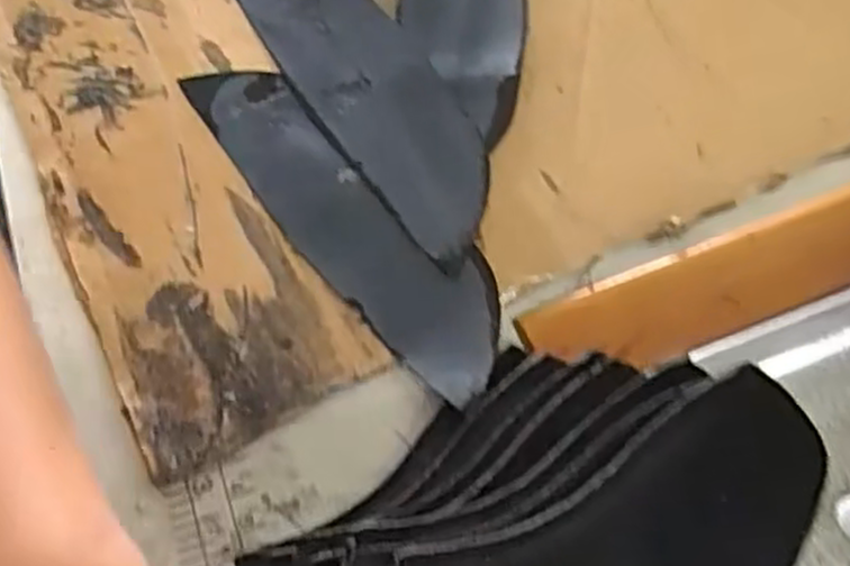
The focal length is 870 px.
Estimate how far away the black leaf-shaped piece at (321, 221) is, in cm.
29.5
